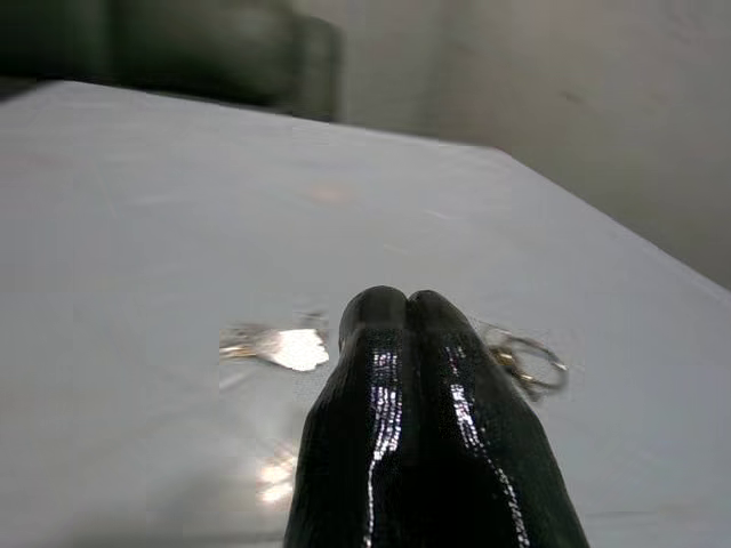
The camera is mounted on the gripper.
The point at <536, 306> and the shiny key blade at <280, 344> differ in depth, and the closer of them is the shiny key blade at <280, 344>.
The photo places the point at <684, 167> at a depth of 83 centimeters.
The point at <712, 145> has a depth from the camera of 81 centimeters.
The segment joining the point at <64, 528> and the shiny key blade at <280, 344> has a length of 12 centimeters.
Of the point at <154, 101> and the point at <17, 418>, the one farther from the camera is the point at <154, 101>.
distance from the point at <25, 427> to the point at <712, 145> is roughly 101 centimeters
The segment joining the point at <684, 167> and the point at <17, 418> has a length of 99 centimeters.
